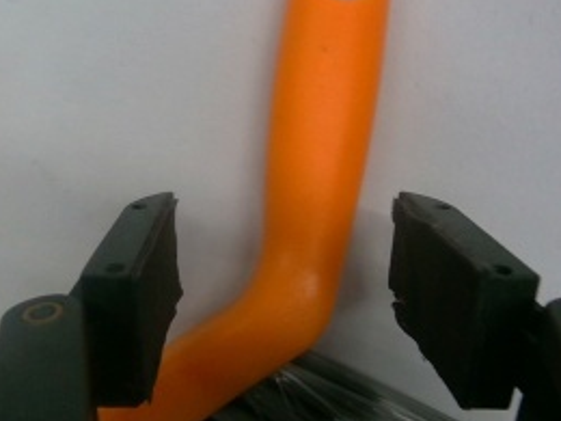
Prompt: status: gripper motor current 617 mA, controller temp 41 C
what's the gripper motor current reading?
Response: 617 mA

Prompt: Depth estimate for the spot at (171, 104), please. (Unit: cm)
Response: 11.7 centimetres.

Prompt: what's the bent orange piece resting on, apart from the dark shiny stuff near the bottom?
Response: a pale, whitish surface

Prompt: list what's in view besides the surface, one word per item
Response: gripper, tube, bundle

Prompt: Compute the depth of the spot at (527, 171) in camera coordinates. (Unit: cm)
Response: 12.2 centimetres.

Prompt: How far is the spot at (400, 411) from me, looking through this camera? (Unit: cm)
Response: 11.9 centimetres.

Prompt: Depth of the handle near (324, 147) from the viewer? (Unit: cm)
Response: 10.2 centimetres.

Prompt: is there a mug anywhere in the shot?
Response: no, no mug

